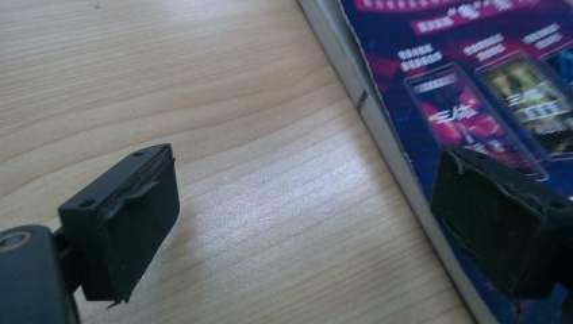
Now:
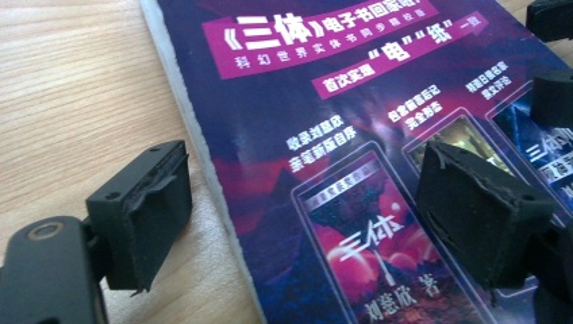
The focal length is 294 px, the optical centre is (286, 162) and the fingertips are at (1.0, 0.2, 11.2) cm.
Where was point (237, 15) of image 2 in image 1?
out of view
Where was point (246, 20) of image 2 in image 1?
out of view
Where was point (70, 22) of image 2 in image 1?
out of view
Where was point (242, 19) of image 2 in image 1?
out of view
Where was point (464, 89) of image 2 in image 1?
[523, 39]
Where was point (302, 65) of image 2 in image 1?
[402, 13]
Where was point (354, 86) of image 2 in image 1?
[439, 30]
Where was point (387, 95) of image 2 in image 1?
[463, 37]
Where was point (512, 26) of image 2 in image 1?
[561, 3]
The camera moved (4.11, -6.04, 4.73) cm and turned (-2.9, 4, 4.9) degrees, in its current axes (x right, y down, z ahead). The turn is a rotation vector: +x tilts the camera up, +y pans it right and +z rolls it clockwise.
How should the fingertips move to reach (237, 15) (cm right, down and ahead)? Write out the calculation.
In image 1: out of view, so can't triangulate
Depth by eye ≈ 11.7 cm
Right of the camera = (x - centre x) × depth / focal length = (237 - 286) × 11.7 / 294 = -1.9 cm
Down from the camera = (y - centre y) × depth / focal length = (15 - 162) × 11.7 / 294 = -5.8 cm
Offset = (right, down, depth) - fingertips = (-1.9, -5.8, 11.7) - (1.0, 0.2, 11.2) = (-2.9, -6.0, 0.5) cm
If I closed now, would that point be between the fingertips? no
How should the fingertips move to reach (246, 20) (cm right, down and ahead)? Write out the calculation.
In image 1: out of view, so can't triangulate
Depth by eye ≈ 11.8 cm
Right of the camera = (x - centre x) × depth / focal length = (246 - 286) × 11.8 / 294 = -1.6 cm
Down from the camera = (y - centre y) × depth / focal length = (20 - 162) × 11.8 / 294 = -5.7 cm
Offset = (right, down, depth) - fingertips = (-1.6, -5.7, 11.8) - (1.0, 0.2, 11.2) = (-2.6, -5.9, 0.6) cm
If I closed now, would that point be between the fingertips? no
